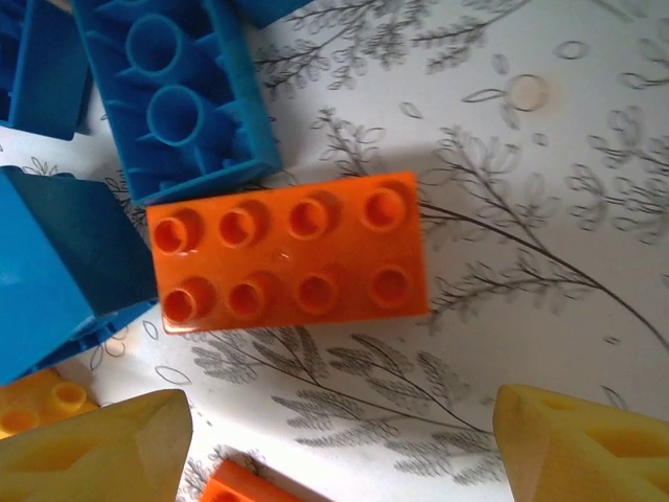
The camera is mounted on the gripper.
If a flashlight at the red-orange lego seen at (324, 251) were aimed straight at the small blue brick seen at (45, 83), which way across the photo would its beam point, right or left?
left
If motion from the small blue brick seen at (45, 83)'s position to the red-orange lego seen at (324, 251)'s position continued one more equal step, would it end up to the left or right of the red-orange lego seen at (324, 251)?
right
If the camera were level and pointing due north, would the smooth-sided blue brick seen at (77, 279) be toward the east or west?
west
